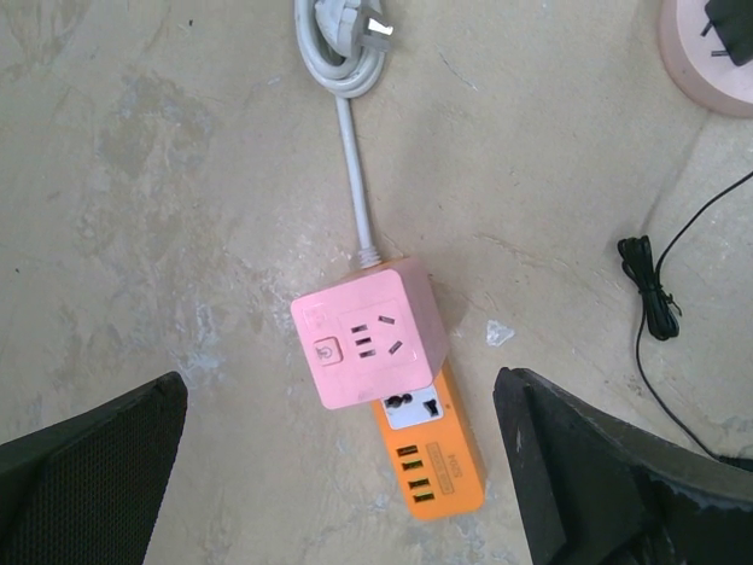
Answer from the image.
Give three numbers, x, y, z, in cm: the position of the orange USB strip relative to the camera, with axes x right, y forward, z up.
2.6, 30.9, -7.3

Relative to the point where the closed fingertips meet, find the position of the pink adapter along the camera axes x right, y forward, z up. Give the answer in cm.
0.3, 9.8, 1.2

